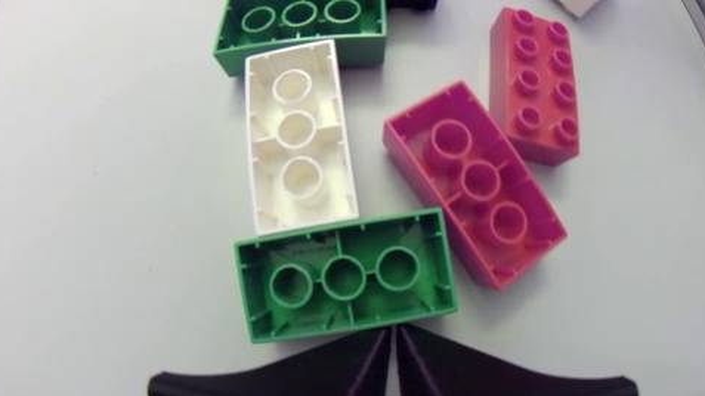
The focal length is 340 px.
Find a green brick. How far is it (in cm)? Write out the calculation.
Position in the image: (352, 275)
Edge pixels: (337, 223), (354, 330)
Size in the image = sqrt((354 - 337)^2 + (330 - 223)^2) = 108 px
Actual size ≈ 3.4 cm
Distance from the camera = focal length * actual size / size in the image = 340 * 3.4 / 108 = 10.7 cm
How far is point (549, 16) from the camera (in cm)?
13.0
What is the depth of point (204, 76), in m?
0.117
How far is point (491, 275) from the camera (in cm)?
9.7
